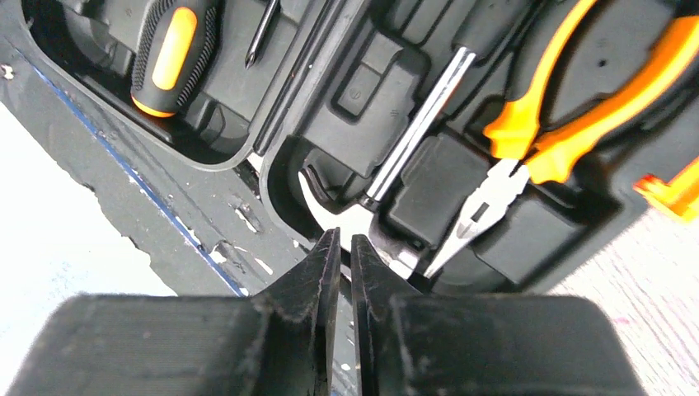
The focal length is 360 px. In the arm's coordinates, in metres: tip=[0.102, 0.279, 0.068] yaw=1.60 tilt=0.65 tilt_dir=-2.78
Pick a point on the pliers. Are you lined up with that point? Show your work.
Pliers: at (566, 143)
Going straight down, the gripper lands at: (359, 217)
Gap right in the picture ≈ 0.087 m
Gap up in the picture ≈ 0.039 m
Picture right, in the arm's axes = (cos(yaw), sin(yaw)) = (cos(1.60), sin(1.60)) = (-0.029, 1.000)
Picture up, in the arm's axes = (-sin(yaw), cos(yaw)) = (-1.000, -0.029)
Move = gap right × picture right + gap up × picture up = 0.087 × (-0.029, 1.000) + 0.039 × (-1.000, -0.029) = (-0.042, 0.086) m
Target = tip + move = (0.102, 0.279) + (-0.042, 0.086) = (0.060, 0.365) m
Length of the move = √((-0.042)² + 0.086²) = 0.096 m
Lined up (within 0.02 m)? 0.096 ≥ 0.02, so no
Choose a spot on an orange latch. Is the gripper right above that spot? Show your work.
Orange latch: at (673, 197)
Going straight down, the gripper lands at: (359, 217)
Gap right in the picture ≈ 0.136 m
Gap up in the picture ≈ 0.018 m
Picture right, in the arm's axes = (cos(yaw), sin(yaw)) = (cos(1.60), sin(1.60)) = (-0.029, 1.000)
Picture up, in the arm's axes = (-sin(yaw), cos(yaw)) = (-1.000, -0.029)
Move = gap right × picture right + gap up × picture up = 0.136 × (-0.029, 1.000) + 0.018 × (-1.000, -0.029) = (-0.022, 0.135) m
Target = tip + move = (0.102, 0.279) + (-0.022, 0.135) = (0.080, 0.414) m
Length of the move = √((-0.022)² + 0.135²) = 0.137 m
Lined up (within 0.02 m)? 0.137 ≥ 0.02, so no
